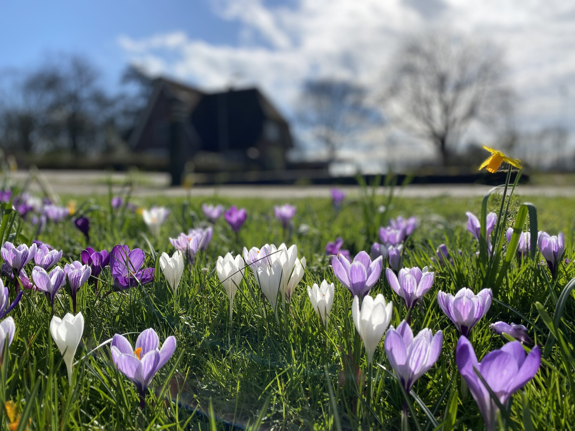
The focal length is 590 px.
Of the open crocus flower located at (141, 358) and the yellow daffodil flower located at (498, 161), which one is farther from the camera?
The yellow daffodil flower
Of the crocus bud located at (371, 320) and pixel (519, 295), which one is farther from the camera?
Pixel (519, 295)
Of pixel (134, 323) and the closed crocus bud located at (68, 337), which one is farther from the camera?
Pixel (134, 323)
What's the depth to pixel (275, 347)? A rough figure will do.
Approximately 0.56 m
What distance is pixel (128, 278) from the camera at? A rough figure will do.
Approximately 0.62 m
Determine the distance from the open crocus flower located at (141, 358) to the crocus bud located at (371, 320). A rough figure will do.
Approximately 0.18 m
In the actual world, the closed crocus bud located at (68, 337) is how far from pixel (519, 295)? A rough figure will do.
Approximately 0.46 m
